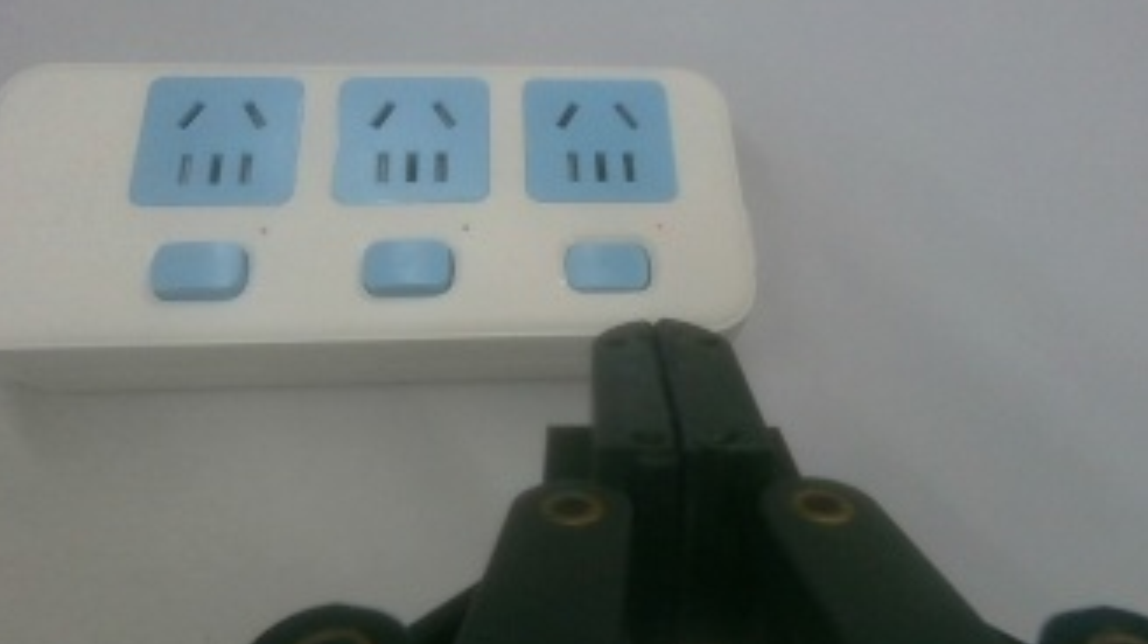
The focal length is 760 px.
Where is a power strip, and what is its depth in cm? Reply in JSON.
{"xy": [246, 225], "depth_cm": 16.0}
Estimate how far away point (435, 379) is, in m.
0.176
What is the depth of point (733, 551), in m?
0.080
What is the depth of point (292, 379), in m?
0.170
